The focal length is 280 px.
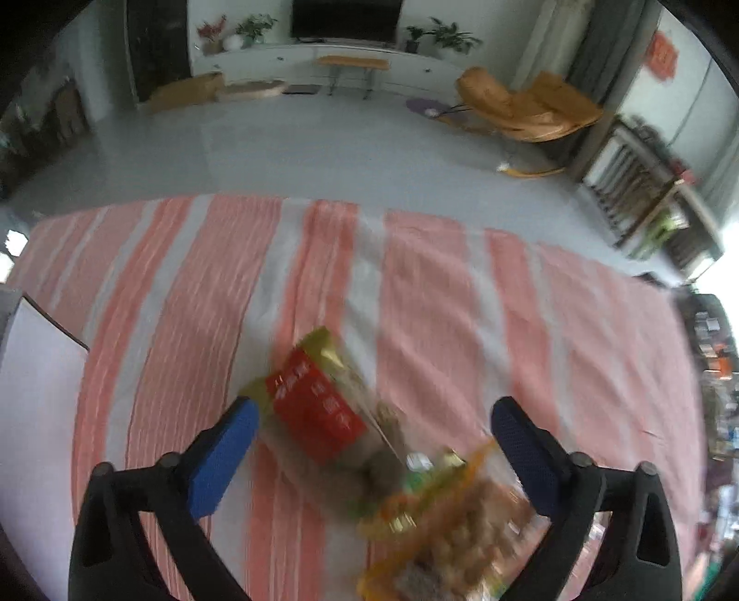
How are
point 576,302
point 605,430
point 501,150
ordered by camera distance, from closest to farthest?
point 605,430, point 576,302, point 501,150

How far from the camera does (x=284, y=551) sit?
13.0 cm

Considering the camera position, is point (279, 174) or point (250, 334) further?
point (279, 174)

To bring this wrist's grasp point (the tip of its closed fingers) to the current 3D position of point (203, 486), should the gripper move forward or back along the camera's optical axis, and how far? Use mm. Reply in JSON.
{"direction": "back", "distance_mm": 71}

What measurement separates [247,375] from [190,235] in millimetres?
161

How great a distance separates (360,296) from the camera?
0.226 meters

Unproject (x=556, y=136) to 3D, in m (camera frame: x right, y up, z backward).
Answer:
(1.003, 0.990, -1.083)

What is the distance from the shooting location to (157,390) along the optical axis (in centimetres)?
16.4

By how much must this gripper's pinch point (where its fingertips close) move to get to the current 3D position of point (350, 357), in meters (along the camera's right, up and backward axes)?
(-0.016, 0.007, -0.071)

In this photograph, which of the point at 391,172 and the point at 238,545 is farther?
the point at 391,172

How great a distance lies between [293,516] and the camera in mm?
144

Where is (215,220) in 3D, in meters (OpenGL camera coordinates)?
(-0.158, 0.097, -0.244)

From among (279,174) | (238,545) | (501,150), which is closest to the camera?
(238,545)

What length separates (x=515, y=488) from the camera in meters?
0.165

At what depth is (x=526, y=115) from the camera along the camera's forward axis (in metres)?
1.004

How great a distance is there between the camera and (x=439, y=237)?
0.887 ft

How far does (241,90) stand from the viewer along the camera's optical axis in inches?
59.51

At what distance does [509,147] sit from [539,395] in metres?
2.054

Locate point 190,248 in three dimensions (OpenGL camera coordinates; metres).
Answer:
(-0.174, 0.065, -0.226)

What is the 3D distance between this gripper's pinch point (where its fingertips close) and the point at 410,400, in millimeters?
71

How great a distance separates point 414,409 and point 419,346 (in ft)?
0.156

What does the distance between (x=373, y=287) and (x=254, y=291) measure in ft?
0.318

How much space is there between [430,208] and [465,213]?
16.4cm

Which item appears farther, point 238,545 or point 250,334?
point 250,334

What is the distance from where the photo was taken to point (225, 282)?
0.704 feet

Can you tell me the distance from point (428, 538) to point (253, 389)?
0.155 meters

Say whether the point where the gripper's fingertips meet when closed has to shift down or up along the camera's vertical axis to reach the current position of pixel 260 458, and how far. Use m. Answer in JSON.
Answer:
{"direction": "down", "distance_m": 0.056}
